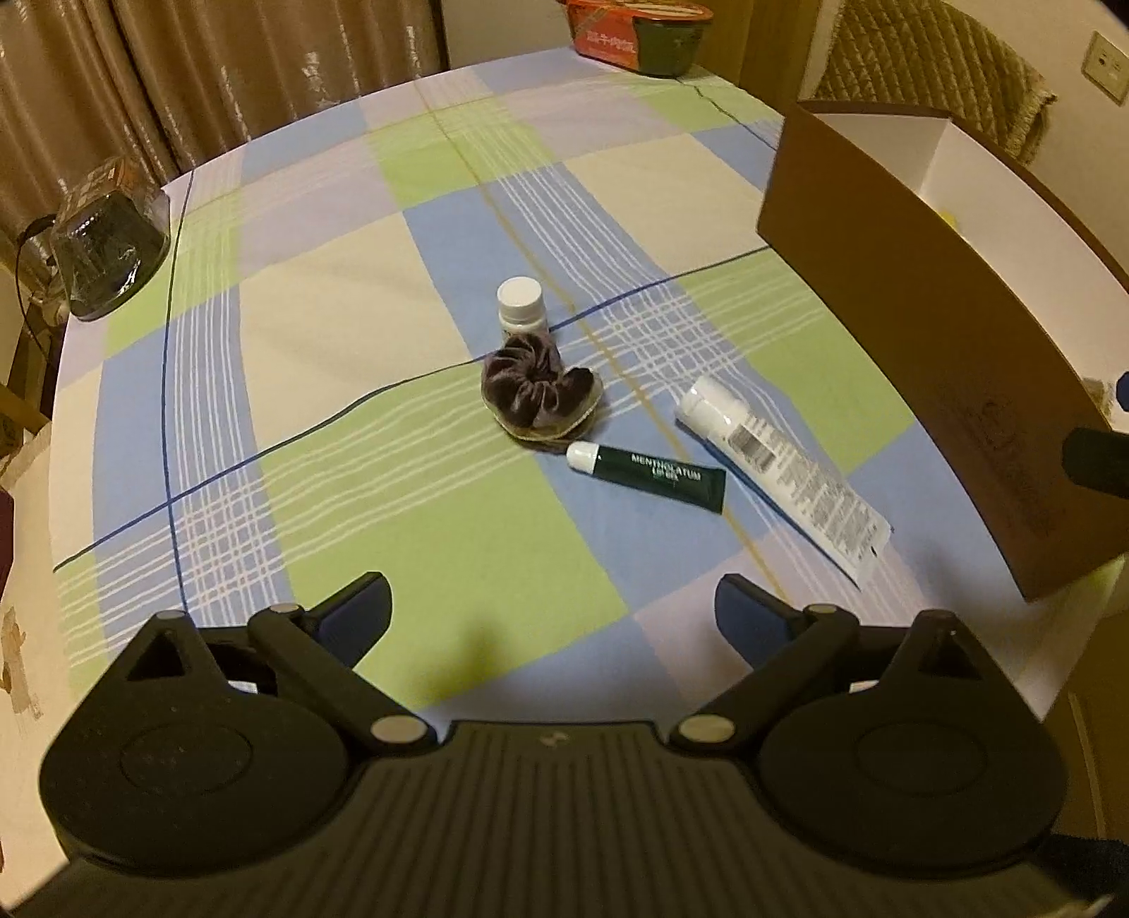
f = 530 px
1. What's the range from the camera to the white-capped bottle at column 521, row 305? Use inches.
Approx. 10.8 inches.
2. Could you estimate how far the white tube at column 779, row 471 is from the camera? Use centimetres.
Approx. 25.0 centimetres.
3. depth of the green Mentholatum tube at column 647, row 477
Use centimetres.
Approx. 26.1 centimetres.
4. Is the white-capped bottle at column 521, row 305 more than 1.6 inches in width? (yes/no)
No.
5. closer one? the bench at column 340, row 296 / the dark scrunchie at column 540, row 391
The dark scrunchie.
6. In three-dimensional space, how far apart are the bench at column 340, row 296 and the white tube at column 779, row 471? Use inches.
Approx. 12.0 inches.
